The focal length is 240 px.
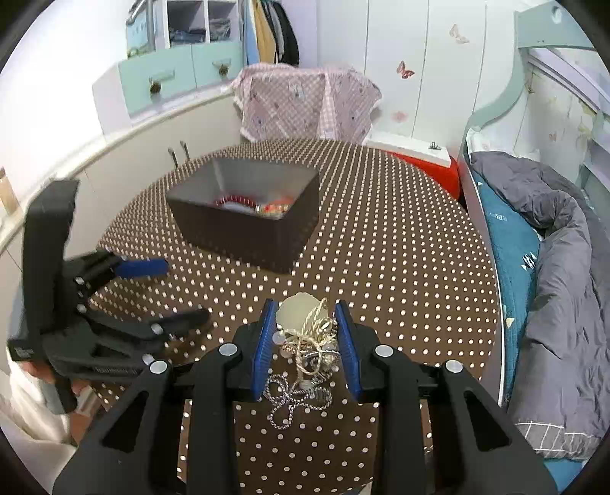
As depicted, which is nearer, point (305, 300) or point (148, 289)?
point (305, 300)

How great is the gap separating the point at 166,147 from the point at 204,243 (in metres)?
0.742

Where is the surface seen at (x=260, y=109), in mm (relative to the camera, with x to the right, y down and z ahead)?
(-210, -687, 1002)

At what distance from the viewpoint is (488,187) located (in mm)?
880

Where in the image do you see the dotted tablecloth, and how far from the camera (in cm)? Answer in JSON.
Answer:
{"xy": [400, 267], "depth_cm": 22.2}

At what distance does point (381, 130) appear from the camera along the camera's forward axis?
146.6cm

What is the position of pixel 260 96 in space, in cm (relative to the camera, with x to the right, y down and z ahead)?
(-20.6, -73.5, 95.4)

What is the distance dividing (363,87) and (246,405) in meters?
1.452

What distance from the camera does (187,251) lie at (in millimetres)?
247

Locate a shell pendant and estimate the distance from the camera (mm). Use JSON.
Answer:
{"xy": [305, 324], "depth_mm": 116}

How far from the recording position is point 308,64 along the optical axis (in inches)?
48.64

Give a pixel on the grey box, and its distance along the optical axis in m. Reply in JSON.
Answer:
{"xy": [248, 217], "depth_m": 0.183}

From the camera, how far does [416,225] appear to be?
0.879ft

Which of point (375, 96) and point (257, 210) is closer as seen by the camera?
point (257, 210)

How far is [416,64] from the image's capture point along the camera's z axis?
1034mm

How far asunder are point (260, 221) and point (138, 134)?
2.540 feet

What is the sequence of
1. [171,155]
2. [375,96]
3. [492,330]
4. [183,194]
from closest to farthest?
[492,330], [183,194], [171,155], [375,96]

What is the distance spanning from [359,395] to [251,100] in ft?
4.015

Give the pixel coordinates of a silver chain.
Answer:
[296,400]

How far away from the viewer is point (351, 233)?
25.8cm

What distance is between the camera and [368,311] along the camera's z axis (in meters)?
0.190
